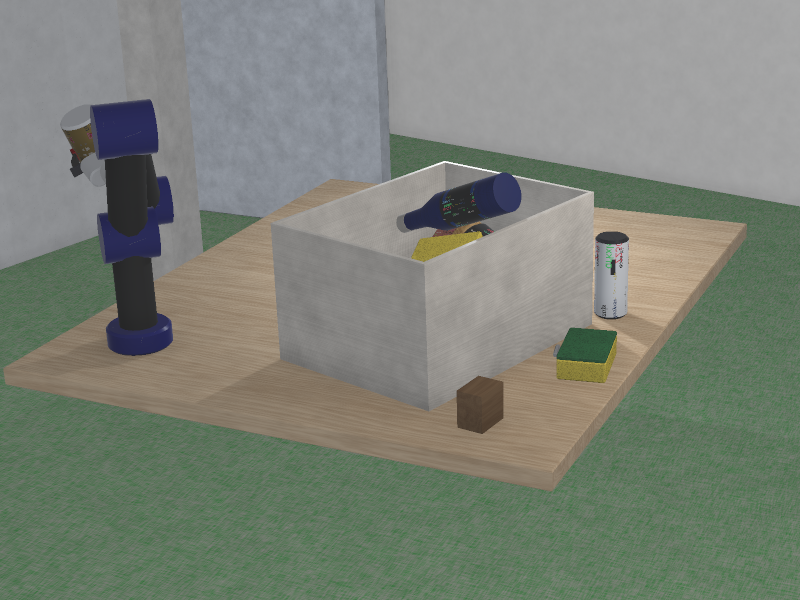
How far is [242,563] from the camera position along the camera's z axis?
310.0 cm

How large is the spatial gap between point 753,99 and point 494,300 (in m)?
3.395

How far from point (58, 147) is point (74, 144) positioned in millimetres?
2519

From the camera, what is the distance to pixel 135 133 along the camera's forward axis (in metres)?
2.052

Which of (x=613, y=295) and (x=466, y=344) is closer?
(x=466, y=344)

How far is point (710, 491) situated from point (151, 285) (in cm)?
160.0

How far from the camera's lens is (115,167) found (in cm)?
209.8

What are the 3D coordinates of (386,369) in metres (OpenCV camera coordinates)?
(-0.019, 0.099, 2.064)

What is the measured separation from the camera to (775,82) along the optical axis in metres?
5.134

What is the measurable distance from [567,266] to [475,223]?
15.7cm

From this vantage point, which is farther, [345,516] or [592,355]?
[345,516]

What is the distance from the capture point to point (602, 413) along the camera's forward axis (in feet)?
6.650

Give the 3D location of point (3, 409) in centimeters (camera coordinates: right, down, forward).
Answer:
(-105.8, 29.2, 386.1)

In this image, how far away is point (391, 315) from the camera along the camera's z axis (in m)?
2.024

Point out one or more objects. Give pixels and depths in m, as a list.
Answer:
- can (611, 275): 2.289 m
- sponge (586, 355): 2.099 m

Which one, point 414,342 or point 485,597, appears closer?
point 414,342

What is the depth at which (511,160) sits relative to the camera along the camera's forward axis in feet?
19.370

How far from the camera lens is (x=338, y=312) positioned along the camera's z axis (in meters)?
2.097
